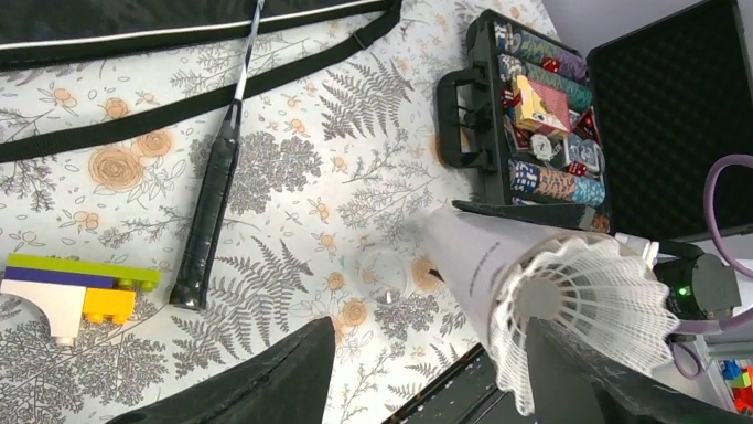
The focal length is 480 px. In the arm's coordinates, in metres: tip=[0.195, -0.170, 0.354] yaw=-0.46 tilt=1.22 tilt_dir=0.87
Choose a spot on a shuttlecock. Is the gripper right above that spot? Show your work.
Shuttlecock: at (585, 286)
Spot straight below the gripper: (222, 375)
Error right in the image: about 0.060 m
Error up in the image: about 0.019 m
Image right, in the arm's axes = (cos(yaw), sin(yaw)) = (cos(-0.46), sin(-0.46)) = (0.896, -0.444)
Image up, in the arm's axes = (-sin(yaw), cos(yaw)) = (0.444, 0.896)
Move = error right * image right + error up * image up = 0.060 * (0.896, -0.444) + 0.019 * (0.444, 0.896) = (0.062, -0.010) m
Target = tip + move = (0.195, -0.170) + (0.062, -0.010) = (0.257, -0.180) m
Length of the move = sqrt(0.062^2 + (-0.010)^2) = 0.063 m
Lined up (within 0.02 m)? 0.063 >= 0.02, so no
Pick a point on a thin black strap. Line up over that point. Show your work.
Thin black strap: at (44, 145)
Spot straight below the gripper: (222, 375)
Error right in the image: about -0.157 m
Error up in the image: about 0.175 m
Image right, in the arm's axes = (cos(yaw), sin(yaw)) = (cos(-0.46), sin(-0.46)) = (0.896, -0.444)
Image up, in the arm's axes = (-sin(yaw), cos(yaw)) = (0.444, 0.896)
Move = error right * image right + error up * image up = -0.157 * (0.896, -0.444) + 0.175 * (0.444, 0.896) = (-0.063, 0.227) m
Target = tip + move = (0.195, -0.170) + (-0.063, 0.227) = (0.132, 0.057) m
Length of the move = sqrt((-0.063)^2 + 0.227^2) = 0.236 m
Lined up to begin with (within 0.02 m)? 0.236 >= 0.02, so no
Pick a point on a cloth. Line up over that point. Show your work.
Cloth: at (343, 180)
Spot straight below the gripper: (222, 375)
Error right in the image: about 0.101 m
Error up in the image: about 0.218 m
Image right, in the arm's axes = (cos(yaw), sin(yaw)) = (cos(-0.46), sin(-0.46)) = (0.896, -0.444)
Image up, in the arm's axes = (-sin(yaw), cos(yaw)) = (0.444, 0.896)
Move = error right * image right + error up * image up = 0.101 * (0.896, -0.444) + 0.218 * (0.444, 0.896) = (0.187, 0.150) m
Target = tip + move = (0.195, -0.170) + (0.187, 0.150) = (0.382, -0.020) m
Length of the move = sqrt(0.187^2 + 0.150^2) = 0.240 m
Lined up to begin with (within 0.02 m)? 0.240 >= 0.02, so no
